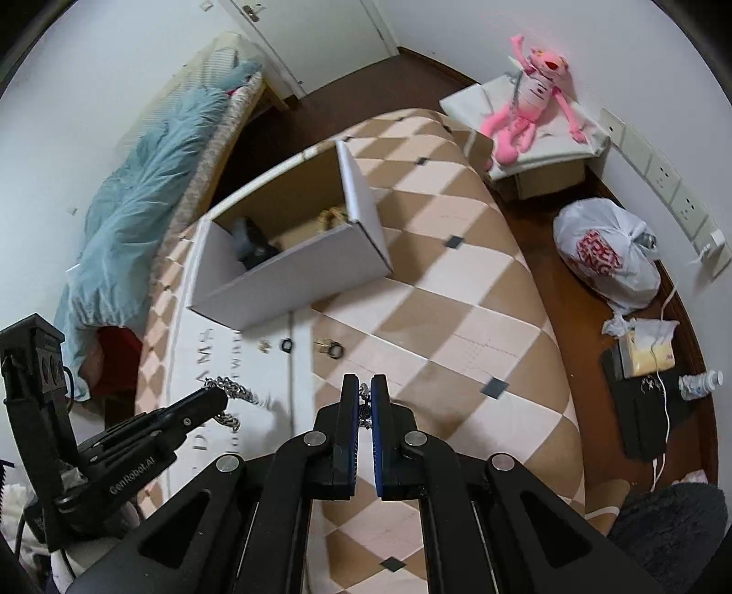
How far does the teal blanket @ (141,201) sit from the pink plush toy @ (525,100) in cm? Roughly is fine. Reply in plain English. From the pink plush toy @ (525,100) to the teal blanket @ (141,201) it is 100 centimetres.
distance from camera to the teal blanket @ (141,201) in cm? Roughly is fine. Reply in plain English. Measured from the camera, the teal blanket @ (141,201) is 49 centimetres away.
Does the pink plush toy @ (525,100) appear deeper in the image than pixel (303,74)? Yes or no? No
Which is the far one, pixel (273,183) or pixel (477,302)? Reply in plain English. Looking at pixel (273,183) and pixel (477,302), the one further back is pixel (273,183).
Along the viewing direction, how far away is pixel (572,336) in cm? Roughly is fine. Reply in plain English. In camera coordinates, pixel (572,336) has a depth of 50 centimetres.
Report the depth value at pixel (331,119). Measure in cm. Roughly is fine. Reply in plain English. The photo places pixel (331,119) at a depth of 136 centimetres.
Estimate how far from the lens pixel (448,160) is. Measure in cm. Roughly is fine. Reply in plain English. In camera coordinates, pixel (448,160) has a depth of 26 centimetres.
